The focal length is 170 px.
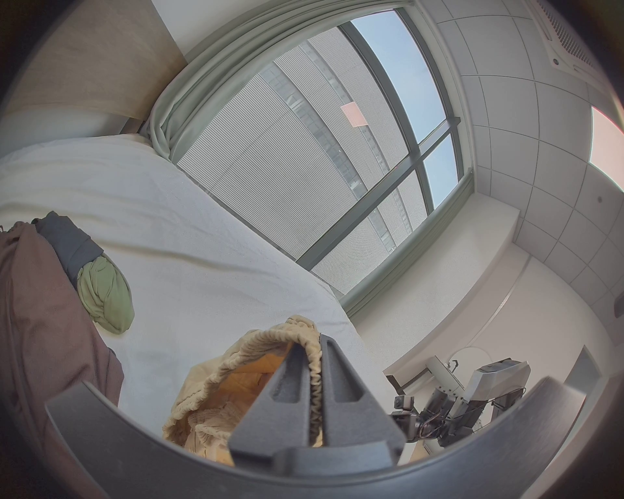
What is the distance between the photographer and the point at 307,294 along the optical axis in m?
1.051

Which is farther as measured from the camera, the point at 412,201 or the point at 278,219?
the point at 412,201

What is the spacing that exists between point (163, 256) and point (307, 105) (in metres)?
1.238

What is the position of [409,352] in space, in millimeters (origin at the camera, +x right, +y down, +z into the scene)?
(1120, 1194, 1587)

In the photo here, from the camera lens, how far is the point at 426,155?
140.3cm

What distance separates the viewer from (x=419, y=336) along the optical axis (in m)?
1.551

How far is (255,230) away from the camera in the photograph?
1.300 m

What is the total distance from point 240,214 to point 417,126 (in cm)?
194.8

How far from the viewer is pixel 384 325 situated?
185.1 cm

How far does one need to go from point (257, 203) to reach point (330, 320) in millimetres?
969

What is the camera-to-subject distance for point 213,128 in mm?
816

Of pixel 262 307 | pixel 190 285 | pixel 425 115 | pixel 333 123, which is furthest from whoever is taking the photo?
pixel 425 115

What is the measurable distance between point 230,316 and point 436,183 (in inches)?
97.34

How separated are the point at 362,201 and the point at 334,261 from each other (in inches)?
24.88

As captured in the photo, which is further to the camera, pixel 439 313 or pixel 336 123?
pixel 439 313

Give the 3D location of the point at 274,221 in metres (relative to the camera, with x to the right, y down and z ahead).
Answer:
(-0.304, -0.227, 1.329)

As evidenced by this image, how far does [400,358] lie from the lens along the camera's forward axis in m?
1.584

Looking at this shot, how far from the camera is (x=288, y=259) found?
1.326 meters

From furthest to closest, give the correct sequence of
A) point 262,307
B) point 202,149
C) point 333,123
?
1. point 333,123
2. point 202,149
3. point 262,307

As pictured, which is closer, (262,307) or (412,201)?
(262,307)

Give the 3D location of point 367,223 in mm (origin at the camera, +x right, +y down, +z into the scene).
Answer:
(541, -258, 1579)

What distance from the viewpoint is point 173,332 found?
250mm

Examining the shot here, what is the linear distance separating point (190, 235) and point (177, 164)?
0.733 m
